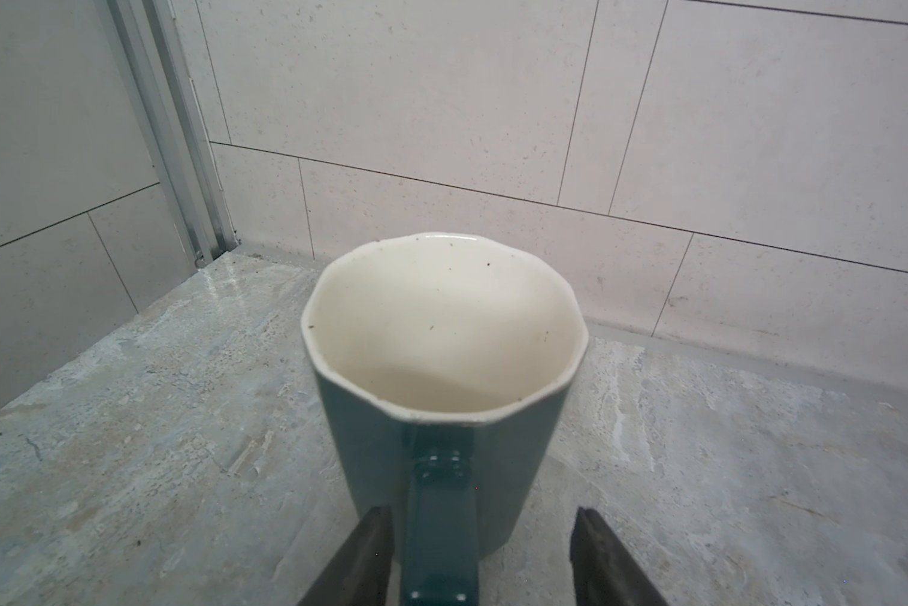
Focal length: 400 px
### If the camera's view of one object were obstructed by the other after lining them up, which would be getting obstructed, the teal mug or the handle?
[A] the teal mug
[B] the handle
[A]

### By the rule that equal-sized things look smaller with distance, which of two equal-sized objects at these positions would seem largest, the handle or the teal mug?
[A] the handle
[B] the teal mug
[A]

